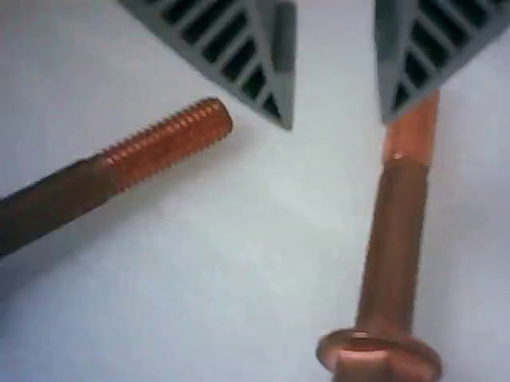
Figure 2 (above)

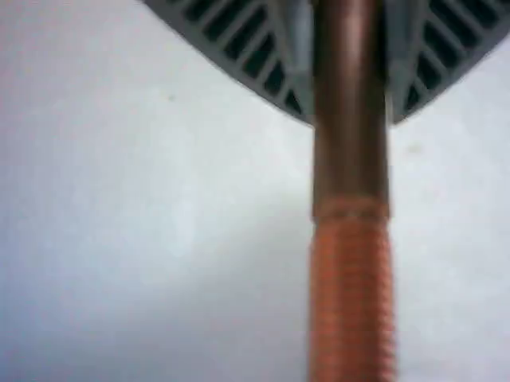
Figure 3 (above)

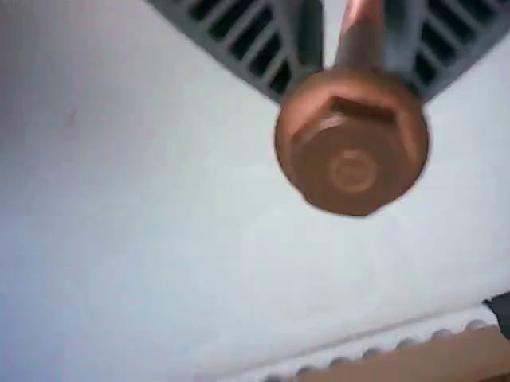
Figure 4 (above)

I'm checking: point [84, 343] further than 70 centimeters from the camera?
No
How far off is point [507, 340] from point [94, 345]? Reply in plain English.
The vector from point [94, 345] to point [507, 340] has a length of 33.8 centimeters.
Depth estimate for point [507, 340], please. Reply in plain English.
The camera sees point [507, 340] at a depth of 28.6 centimeters.
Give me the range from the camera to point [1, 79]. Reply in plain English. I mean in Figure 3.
Point [1, 79] lies at roughly 14.6 centimeters from the camera.
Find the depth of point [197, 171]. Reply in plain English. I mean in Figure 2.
Measured from the camera, point [197, 171] is 16.7 centimeters away.
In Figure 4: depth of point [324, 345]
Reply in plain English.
The distance between the camera and point [324, 345] comes out to 29.7 centimeters.
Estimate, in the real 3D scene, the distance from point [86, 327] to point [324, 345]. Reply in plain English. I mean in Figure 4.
Taking depth into account, point [86, 327] and point [324, 345] are 20.0 centimeters apart.
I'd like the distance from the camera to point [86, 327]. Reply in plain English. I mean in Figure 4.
Point [86, 327] appears at a camera distance of 30.9 centimeters.
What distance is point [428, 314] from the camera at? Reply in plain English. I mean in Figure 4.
From where the picture was taken, point [428, 314] is about 29.4 centimeters away.
